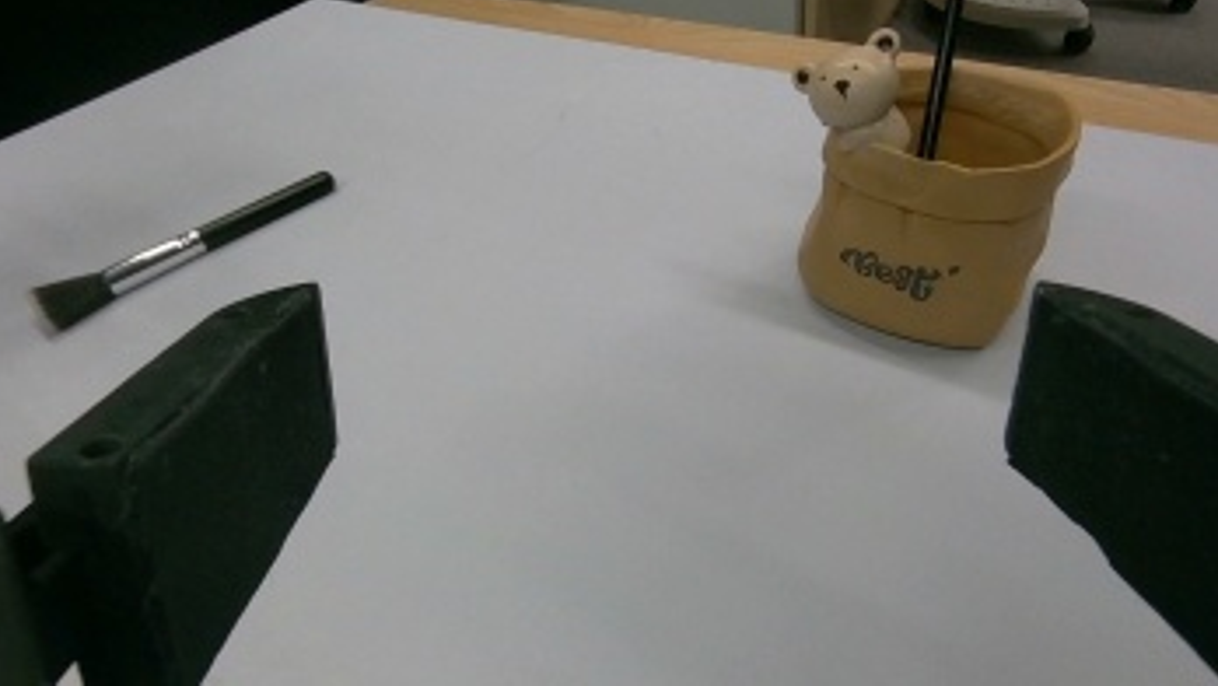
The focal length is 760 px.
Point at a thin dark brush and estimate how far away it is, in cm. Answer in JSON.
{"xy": [950, 5], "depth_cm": 26.8}
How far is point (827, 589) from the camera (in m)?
0.209
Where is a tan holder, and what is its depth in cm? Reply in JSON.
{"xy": [932, 229], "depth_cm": 24.1}
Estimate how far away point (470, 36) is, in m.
0.564
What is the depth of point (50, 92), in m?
1.030
